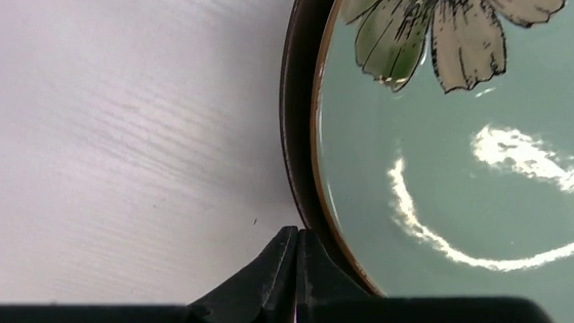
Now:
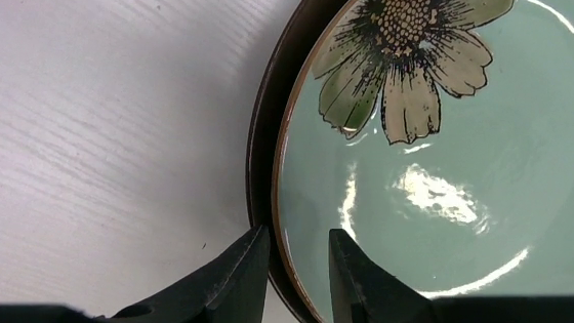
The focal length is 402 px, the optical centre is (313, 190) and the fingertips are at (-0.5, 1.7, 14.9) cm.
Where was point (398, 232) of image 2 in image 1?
[464, 193]
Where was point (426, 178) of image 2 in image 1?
[494, 129]
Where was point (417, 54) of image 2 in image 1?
out of view
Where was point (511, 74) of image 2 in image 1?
out of view
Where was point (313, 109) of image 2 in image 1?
[349, 60]
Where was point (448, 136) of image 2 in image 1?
[519, 76]
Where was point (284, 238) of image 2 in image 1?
[331, 206]
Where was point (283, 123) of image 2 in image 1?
[315, 79]
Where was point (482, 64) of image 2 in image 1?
out of view
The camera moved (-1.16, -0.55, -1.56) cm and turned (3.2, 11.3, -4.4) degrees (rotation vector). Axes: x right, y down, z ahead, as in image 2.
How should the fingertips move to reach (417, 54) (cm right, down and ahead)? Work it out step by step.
Same point in image 1: out of view, so can't triangulate
Depth by eye: about 16.7 cm
Right of the camera = (x - centre x) * depth / focal length = (417 - 313) * 16.7 / 402 = 4.3 cm
Down from the camera = (y - centre y) * depth / focal length = (54 - 190) * 16.7 / 402 = -5.6 cm
Offset = (right, down, depth) - fingertips = (4.3, -5.6, 16.7) - (-0.5, 1.7, 14.9) = (4.8, -7.3, 1.8) cm
If I closed now, would that point be between the fingertips? no
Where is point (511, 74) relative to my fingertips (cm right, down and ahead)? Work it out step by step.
Same point in image 1: out of view, so can't triangulate
Depth by eye: about 18.3 cm
Right of the camera = (x - centre x) * depth / focal length = (511 - 313) * 18.3 / 402 = 9.0 cm
Down from the camera = (y - centre y) * depth / focal length = (74 - 190) * 18.3 / 402 = -5.3 cm
Offset = (right, down, depth) - fingertips = (9.0, -5.3, 18.3) - (-0.5, 1.7, 14.9) = (9.5, -7.0, 3.4) cm
If I closed now, would that point be between the fingertips? no
